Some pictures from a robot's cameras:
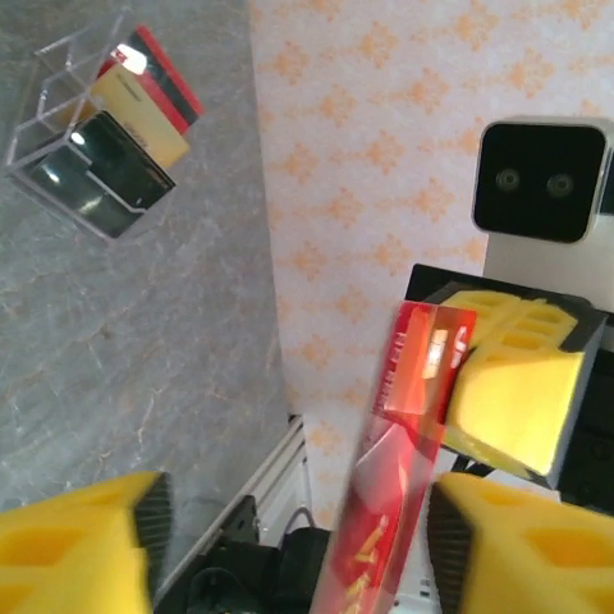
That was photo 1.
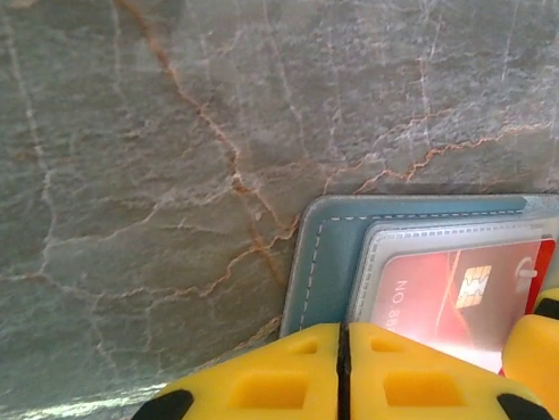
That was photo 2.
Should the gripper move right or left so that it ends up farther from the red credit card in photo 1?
right

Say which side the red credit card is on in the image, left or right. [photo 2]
right

